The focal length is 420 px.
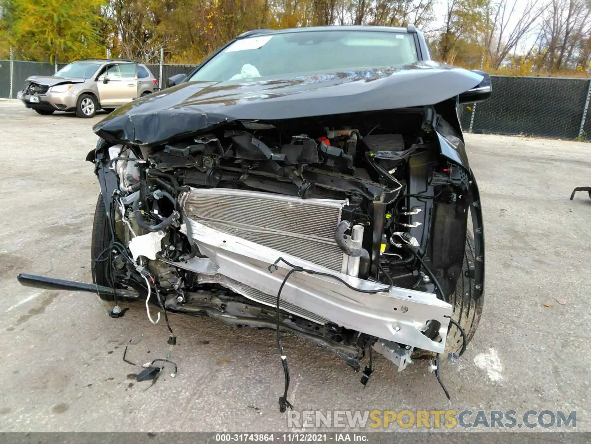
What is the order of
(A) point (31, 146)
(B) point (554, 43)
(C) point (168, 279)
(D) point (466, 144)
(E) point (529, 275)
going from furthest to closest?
(B) point (554, 43)
(D) point (466, 144)
(A) point (31, 146)
(E) point (529, 275)
(C) point (168, 279)

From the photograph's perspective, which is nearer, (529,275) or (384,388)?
(384,388)

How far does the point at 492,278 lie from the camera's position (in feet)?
10.8

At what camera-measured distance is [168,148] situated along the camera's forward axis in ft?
6.28

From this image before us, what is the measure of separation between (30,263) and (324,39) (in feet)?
9.46

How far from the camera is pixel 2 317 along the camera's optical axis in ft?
8.35

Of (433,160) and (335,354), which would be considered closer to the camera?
(433,160)

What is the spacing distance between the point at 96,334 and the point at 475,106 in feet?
43.7

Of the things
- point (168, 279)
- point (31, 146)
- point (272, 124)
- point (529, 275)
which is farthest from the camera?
point (31, 146)

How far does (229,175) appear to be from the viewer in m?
2.03

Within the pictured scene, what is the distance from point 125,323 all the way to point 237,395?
0.96 meters

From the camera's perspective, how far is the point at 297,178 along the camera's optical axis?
1.87 metres

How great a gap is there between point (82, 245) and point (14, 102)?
1609cm

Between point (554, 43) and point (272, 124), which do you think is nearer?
point (272, 124)

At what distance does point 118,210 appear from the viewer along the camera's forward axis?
7.32ft

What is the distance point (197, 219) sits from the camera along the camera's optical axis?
80.4 inches

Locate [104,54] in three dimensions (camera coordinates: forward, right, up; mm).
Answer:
(19930, -9079, 7977)

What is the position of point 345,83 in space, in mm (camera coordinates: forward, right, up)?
(2014, 240, 663)

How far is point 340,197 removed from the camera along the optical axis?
6.08 feet

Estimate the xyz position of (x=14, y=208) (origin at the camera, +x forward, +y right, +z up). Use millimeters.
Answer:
(4424, -2968, 140)

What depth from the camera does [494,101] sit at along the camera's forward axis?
13.1 m

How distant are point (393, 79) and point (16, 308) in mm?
2622

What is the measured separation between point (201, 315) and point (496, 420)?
4.93ft
